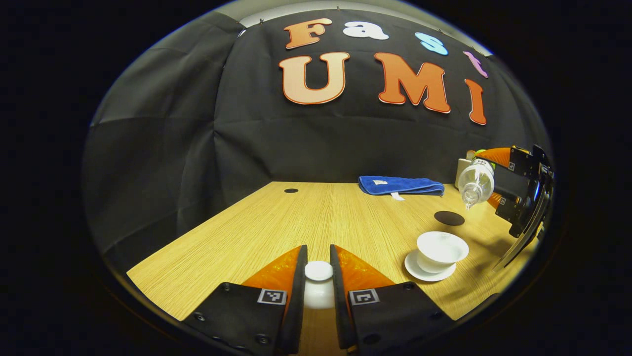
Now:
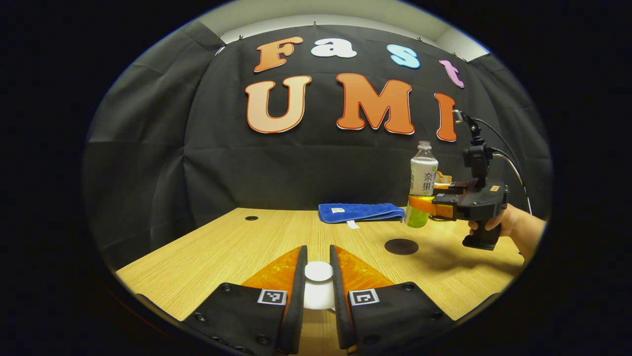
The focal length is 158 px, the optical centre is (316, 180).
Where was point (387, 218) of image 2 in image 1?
[429, 192]
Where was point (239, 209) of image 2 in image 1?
[275, 183]
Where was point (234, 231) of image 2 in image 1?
[277, 203]
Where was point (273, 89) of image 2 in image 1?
[309, 64]
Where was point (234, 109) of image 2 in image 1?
[268, 83]
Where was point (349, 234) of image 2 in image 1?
[397, 205]
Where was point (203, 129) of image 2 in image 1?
[234, 102]
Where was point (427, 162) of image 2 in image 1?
moved
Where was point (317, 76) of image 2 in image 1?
[354, 54]
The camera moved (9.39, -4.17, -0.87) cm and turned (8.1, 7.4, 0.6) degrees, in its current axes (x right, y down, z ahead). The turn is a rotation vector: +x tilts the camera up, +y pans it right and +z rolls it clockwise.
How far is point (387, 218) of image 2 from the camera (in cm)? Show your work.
In image 1: (429, 192)
Lens distortion: too large to triangulate
Estimated depth ≈ 55.7 cm
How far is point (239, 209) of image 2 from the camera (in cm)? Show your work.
In image 1: (275, 183)
Lens distortion: too large to triangulate
Estimated depth ≈ 69.9 cm
